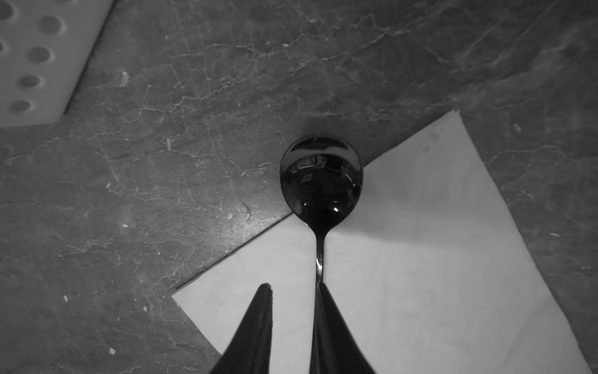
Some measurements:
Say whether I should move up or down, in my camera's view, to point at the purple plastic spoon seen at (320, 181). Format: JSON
{"estimate": "up"}
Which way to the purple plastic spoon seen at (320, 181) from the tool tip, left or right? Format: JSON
{"estimate": "right"}
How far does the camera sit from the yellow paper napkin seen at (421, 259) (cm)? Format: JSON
{"estimate_cm": 11.5}
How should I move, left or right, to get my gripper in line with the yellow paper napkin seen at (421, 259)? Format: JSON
{"estimate": "right"}
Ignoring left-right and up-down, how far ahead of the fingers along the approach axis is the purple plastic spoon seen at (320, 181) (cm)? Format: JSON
{"estimate_cm": 2.4}
